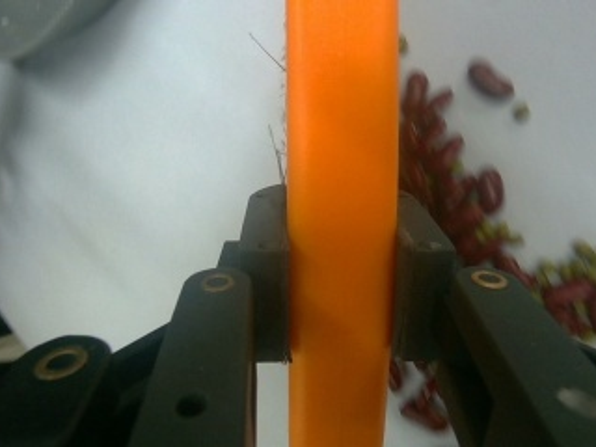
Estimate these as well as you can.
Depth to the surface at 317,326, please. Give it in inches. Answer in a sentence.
The surface at 317,326 lies at roughly 3.1 in from the camera.
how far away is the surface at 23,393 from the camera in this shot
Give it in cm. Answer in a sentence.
The camera is separated from the surface at 23,393 by 5.2 cm.
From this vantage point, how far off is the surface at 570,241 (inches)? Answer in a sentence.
Looking through the camera, the surface at 570,241 is about 5.0 in away.
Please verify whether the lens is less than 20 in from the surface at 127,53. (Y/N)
Y
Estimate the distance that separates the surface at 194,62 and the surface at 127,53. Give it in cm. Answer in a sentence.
Between the surface at 194,62 and the surface at 127,53, the distance is 4.7 cm.
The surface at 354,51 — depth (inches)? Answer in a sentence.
The z-distance from the camera to the surface at 354,51 is 2.8 in.
